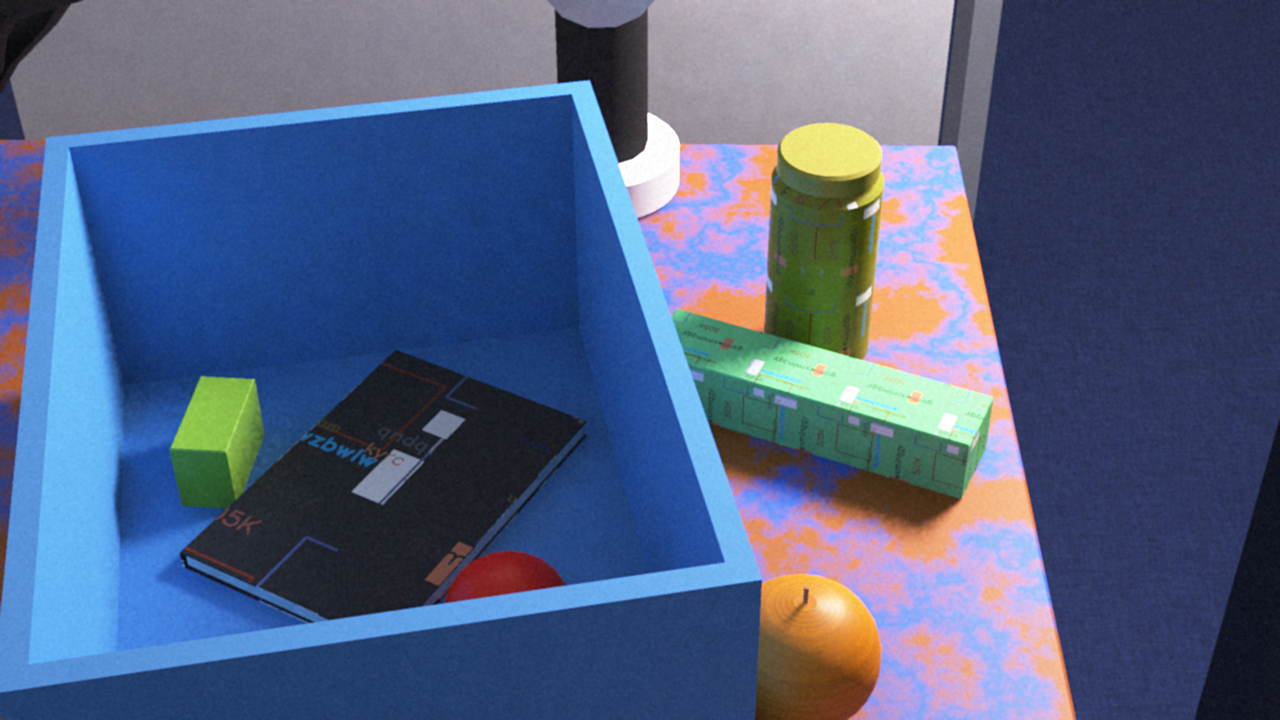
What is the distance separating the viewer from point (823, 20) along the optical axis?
4.597 feet

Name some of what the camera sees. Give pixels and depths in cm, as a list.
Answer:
- book (386, 495): 100.9 cm
- jar (824, 238): 103.8 cm

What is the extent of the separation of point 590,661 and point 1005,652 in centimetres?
27.7

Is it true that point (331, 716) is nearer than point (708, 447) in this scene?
Yes

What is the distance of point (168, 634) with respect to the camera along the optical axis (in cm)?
94.6

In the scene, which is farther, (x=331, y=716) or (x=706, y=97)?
(x=706, y=97)

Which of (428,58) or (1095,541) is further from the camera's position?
(1095,541)

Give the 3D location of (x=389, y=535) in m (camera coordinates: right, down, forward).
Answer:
(-0.134, 0.094, 0.985)

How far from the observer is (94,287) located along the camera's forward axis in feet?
3.366

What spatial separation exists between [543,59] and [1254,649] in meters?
0.761

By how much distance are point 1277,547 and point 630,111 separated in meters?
0.663

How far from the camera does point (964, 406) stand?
1.024 meters

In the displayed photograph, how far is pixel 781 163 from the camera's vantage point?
1.032m

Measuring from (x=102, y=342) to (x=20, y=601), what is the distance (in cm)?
31.7

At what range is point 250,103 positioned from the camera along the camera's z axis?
1.457 metres

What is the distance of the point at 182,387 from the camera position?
1099 millimetres

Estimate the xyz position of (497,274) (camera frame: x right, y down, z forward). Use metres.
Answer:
(-0.085, -0.051, 1.104)

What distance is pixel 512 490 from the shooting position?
1011 millimetres
